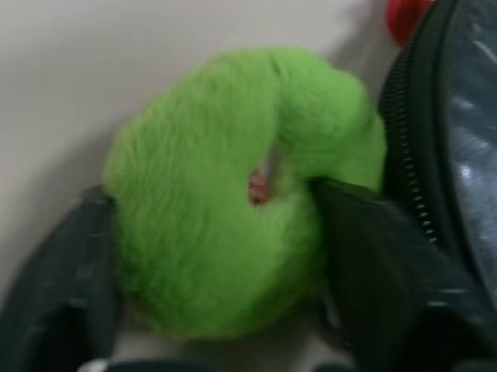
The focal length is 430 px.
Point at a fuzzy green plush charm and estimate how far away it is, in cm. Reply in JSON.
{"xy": [215, 265], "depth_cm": 8.5}
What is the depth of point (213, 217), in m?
0.09
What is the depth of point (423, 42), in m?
0.12
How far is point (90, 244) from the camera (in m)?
0.07
